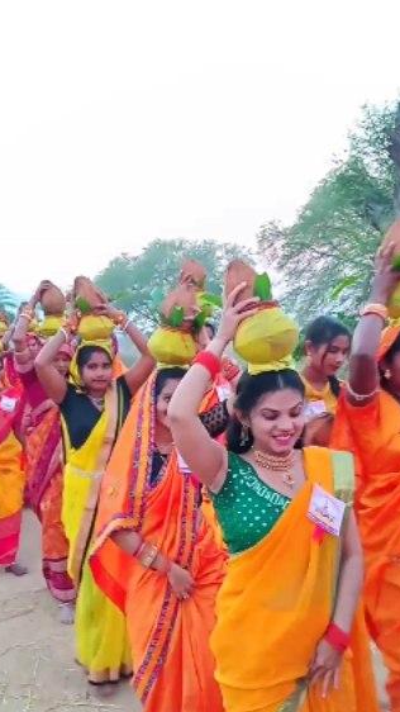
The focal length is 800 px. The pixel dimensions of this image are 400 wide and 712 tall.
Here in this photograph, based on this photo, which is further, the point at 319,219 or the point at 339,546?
the point at 319,219

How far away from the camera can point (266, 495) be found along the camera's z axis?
244 cm

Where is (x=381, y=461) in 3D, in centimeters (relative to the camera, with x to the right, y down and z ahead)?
(69, 40, 302)

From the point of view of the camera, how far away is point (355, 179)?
11.0 m

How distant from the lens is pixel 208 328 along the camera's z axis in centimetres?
461

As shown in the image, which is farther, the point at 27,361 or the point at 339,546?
the point at 27,361

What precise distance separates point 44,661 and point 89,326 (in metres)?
2.17

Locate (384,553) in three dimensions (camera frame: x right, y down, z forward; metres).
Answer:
(0.69, 0.74, 3.00)

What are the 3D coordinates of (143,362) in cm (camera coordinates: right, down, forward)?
(-32, 4, 451)

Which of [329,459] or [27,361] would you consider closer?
[329,459]

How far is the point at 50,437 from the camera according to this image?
605 cm

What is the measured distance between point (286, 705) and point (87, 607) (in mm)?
2318

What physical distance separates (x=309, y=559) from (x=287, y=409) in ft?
1.48

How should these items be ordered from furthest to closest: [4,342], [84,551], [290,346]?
[4,342], [84,551], [290,346]

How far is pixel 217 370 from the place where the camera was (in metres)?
2.45

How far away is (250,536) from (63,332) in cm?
248

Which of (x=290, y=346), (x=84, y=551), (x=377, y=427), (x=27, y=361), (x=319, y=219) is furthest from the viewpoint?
(x=319, y=219)

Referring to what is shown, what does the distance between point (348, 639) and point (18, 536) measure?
4975 millimetres

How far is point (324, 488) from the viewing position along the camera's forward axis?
2.45m

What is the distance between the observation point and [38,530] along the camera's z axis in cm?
818

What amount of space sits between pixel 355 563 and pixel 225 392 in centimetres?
108

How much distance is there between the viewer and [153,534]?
3465 mm

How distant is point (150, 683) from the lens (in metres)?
3.36
